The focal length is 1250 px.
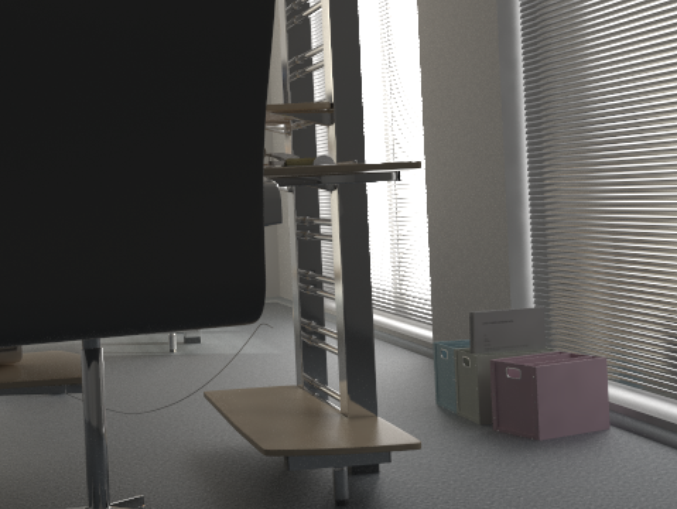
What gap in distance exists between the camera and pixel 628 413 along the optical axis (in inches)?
139

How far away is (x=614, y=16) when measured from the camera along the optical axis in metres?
3.61

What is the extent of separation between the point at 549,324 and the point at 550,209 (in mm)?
371

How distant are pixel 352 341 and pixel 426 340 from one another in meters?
2.17

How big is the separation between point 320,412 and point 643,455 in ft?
2.58

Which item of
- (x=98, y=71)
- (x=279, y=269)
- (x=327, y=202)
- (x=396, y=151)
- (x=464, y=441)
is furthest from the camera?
(x=279, y=269)

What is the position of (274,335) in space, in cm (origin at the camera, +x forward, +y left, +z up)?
(594, 30, -38)

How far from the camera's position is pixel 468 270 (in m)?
4.62

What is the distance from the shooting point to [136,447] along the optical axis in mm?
3418

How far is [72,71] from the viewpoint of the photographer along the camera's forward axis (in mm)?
1923

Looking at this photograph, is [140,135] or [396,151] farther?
[396,151]

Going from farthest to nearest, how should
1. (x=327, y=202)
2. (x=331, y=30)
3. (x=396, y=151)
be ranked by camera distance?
(x=327, y=202)
(x=396, y=151)
(x=331, y=30)

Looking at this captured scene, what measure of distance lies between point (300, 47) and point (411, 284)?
222cm

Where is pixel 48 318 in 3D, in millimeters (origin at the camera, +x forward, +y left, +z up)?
(1977, 463, -104)

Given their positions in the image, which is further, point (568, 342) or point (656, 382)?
point (568, 342)

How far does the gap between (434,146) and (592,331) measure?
1.27 meters

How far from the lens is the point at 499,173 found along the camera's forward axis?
429cm

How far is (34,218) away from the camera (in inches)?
76.7

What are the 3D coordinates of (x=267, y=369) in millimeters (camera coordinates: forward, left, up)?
(4827, 273, -440)

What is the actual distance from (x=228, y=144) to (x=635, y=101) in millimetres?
1754

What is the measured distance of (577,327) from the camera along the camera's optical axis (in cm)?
396

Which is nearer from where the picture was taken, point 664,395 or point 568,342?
point 664,395

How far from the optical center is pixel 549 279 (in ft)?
13.6
